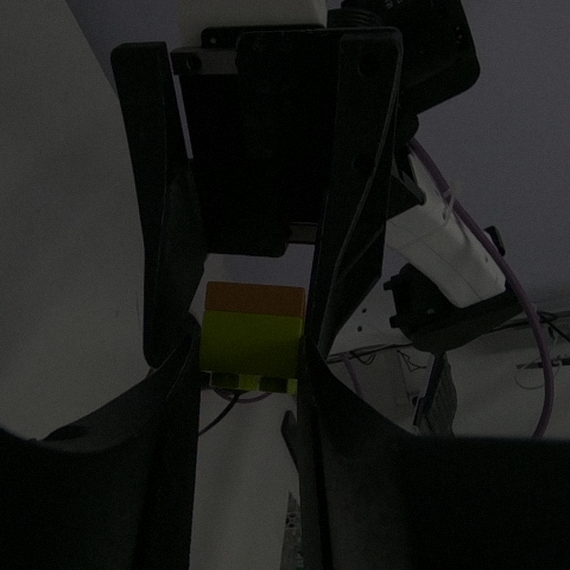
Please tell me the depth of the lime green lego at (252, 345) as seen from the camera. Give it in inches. 5.5 in
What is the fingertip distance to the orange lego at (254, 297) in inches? 0.6 in
